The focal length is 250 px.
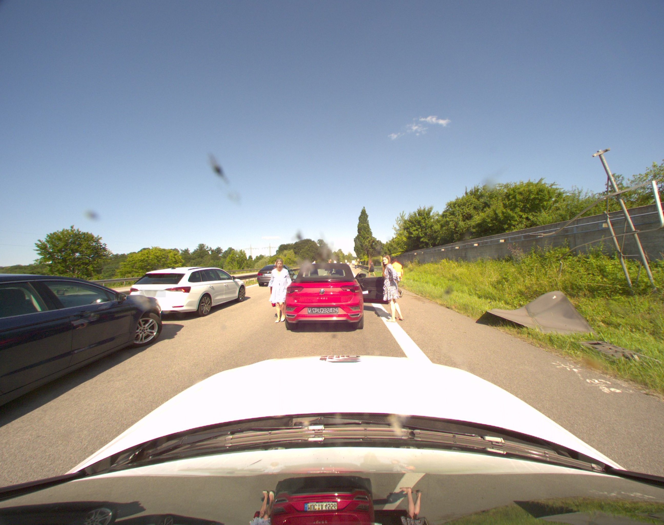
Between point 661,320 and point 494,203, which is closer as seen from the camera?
point 661,320

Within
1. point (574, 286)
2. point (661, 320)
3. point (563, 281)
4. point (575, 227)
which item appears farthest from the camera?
point (575, 227)

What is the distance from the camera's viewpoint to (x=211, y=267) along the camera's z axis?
8510mm

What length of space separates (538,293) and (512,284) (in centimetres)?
120

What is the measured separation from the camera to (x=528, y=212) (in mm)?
13707

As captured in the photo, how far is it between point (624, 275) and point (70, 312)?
11123 mm

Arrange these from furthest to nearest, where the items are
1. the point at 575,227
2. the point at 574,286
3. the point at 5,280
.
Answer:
the point at 575,227 → the point at 574,286 → the point at 5,280

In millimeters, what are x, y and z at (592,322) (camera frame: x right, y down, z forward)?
(6003, 1421, 5830)

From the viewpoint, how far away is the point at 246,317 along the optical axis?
7.18 meters

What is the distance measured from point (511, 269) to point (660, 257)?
379cm

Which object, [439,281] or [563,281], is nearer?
[563,281]

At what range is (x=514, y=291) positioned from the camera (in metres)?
9.30

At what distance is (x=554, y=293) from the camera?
706 centimetres

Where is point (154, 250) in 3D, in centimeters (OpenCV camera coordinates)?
(-2863, -161, 3906)

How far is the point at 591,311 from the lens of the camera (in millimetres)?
6201

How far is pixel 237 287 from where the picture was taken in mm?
9689

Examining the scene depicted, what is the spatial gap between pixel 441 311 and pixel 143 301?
24.3ft

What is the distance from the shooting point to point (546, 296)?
7197mm

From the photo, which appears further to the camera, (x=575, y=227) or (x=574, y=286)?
(x=575, y=227)

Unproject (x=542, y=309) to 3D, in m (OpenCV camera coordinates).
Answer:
(5.82, 1.34, 7.02)

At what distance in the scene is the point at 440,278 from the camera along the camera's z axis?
55.1 feet

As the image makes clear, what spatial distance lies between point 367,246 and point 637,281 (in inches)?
1843

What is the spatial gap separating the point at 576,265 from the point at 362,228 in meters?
54.6
